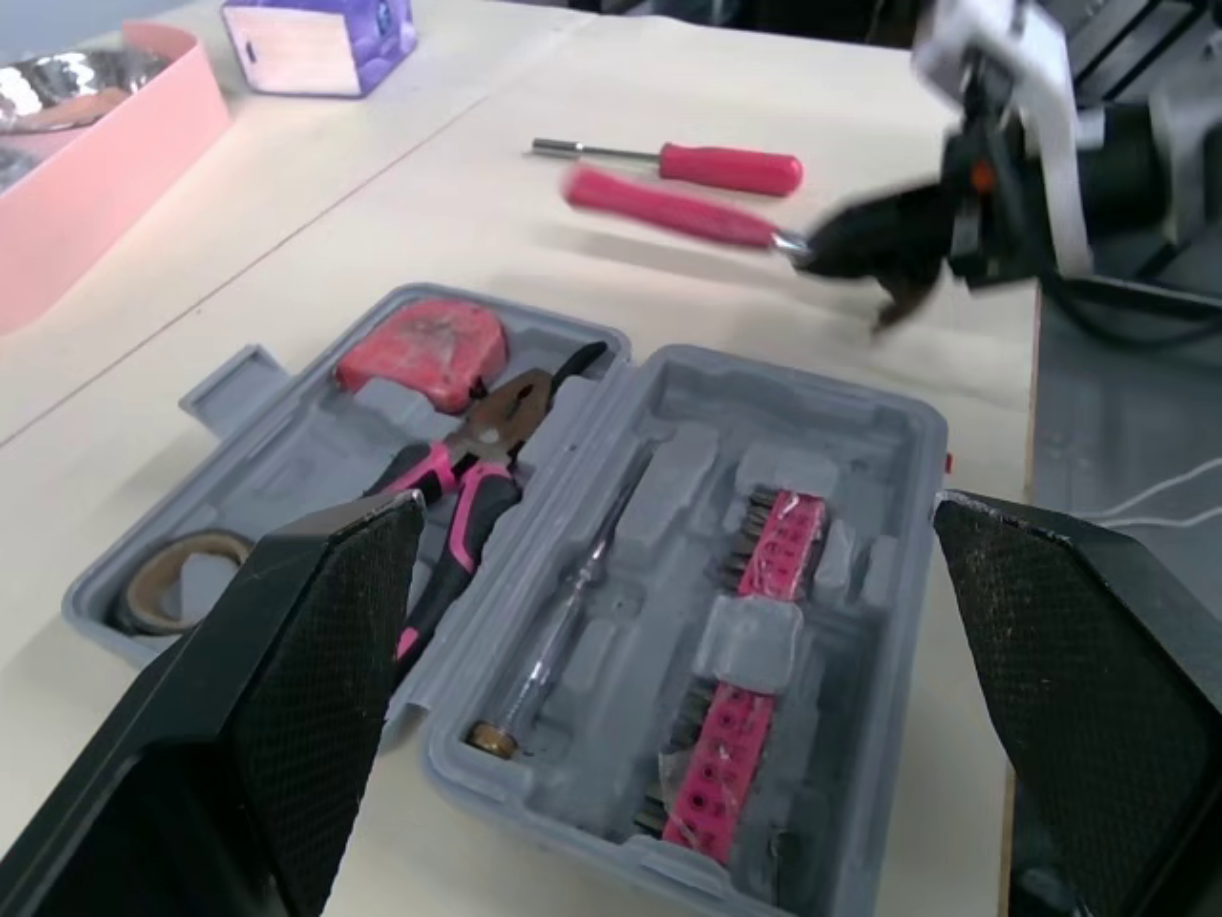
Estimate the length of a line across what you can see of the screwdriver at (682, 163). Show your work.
Physical size: about 17.3 cm
Edges: (534, 145), (801, 178)
Size in pixels = sqrt((801 - 534)^2 + (178 - 145)^2) = 269 px
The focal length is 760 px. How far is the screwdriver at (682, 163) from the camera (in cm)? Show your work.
Depth = focal length * physical size / size in pixels = 760 * 17.3 / 269 = 48.9 cm
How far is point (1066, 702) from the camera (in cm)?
7.2
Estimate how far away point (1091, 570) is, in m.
0.070
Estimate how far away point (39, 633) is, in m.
0.238
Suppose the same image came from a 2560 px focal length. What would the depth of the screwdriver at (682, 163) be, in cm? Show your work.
Depth = focal length * physical size / size in pixels = 2560 * 17.3 / 269 = 164.6 cm
